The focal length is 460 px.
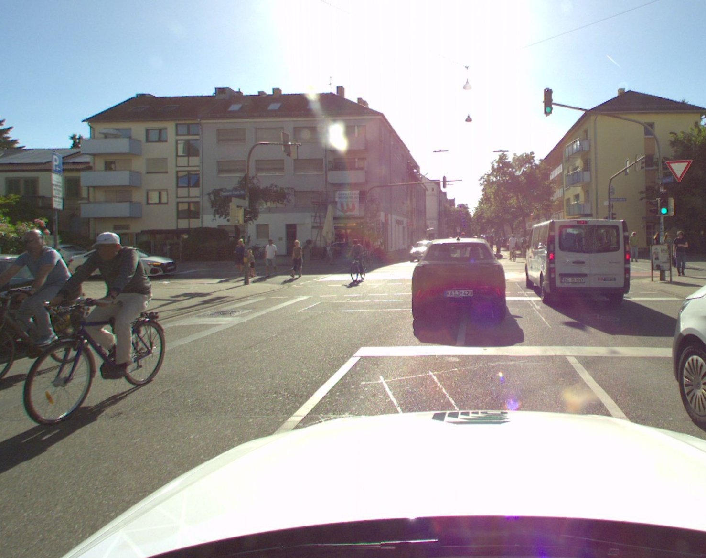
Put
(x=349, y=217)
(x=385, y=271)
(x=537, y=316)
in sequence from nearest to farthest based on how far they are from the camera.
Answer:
(x=537, y=316) → (x=385, y=271) → (x=349, y=217)

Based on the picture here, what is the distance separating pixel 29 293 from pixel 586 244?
9.19 metres

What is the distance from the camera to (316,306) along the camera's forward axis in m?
11.5

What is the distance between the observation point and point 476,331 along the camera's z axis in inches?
297

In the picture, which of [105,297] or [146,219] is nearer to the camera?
[105,297]

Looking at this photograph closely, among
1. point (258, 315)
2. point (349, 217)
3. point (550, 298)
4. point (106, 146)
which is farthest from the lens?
point (106, 146)

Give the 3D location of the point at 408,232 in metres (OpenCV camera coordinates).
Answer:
(7.02, -5.53, 56.41)

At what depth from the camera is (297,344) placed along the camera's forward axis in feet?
24.3

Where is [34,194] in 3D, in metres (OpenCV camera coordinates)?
(-26.79, -7.67, 47.83)

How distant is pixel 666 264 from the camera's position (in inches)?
542

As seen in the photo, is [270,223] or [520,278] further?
[270,223]

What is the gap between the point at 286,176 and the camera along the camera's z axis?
42.5 metres

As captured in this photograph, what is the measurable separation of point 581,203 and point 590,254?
1247 inches

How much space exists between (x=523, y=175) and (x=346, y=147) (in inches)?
782

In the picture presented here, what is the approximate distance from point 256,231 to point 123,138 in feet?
43.7

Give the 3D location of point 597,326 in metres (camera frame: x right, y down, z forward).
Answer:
(4.21, 0.84, 7.37)

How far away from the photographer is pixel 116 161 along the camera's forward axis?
4654 centimetres

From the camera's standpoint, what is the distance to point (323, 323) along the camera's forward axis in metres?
9.18

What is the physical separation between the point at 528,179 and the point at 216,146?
1142 inches

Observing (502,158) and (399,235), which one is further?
(399,235)

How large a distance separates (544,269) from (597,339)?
3805 millimetres

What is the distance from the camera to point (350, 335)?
7731 millimetres

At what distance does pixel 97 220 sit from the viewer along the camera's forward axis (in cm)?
4738
